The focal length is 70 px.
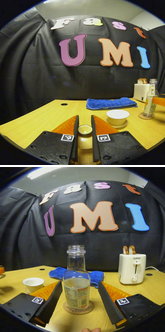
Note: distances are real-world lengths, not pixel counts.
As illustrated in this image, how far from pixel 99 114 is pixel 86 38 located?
702mm

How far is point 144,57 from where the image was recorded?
1.747 feet

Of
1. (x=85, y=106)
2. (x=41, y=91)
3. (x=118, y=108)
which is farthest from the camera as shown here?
(x=41, y=91)

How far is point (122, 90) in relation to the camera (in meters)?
0.60

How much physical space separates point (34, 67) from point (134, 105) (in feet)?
2.79

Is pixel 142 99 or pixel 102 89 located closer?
pixel 142 99

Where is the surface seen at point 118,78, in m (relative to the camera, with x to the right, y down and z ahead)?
(0.313, -0.037, 0.590)

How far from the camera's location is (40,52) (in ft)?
1.87

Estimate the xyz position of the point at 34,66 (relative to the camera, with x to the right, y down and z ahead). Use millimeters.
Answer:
(-430, -169, 547)

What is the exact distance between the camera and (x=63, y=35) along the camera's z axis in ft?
1.95

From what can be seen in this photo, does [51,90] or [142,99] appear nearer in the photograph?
[142,99]

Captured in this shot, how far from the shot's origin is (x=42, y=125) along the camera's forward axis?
0.663 feet

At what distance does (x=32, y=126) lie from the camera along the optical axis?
7.10 inches

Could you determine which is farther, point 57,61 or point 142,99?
point 57,61

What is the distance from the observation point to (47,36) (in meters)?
0.59

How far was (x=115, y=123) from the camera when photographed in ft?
0.64

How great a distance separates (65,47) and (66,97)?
1.752ft

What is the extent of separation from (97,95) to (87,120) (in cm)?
38.2

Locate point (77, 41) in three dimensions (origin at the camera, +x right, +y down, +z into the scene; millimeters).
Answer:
(-44, -367, 499)

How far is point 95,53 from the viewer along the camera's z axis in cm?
57.6

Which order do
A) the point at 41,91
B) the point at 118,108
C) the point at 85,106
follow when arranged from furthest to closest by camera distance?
the point at 41,91, the point at 85,106, the point at 118,108

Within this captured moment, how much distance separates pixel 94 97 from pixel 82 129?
558 millimetres

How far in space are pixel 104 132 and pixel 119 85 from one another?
1.979 feet
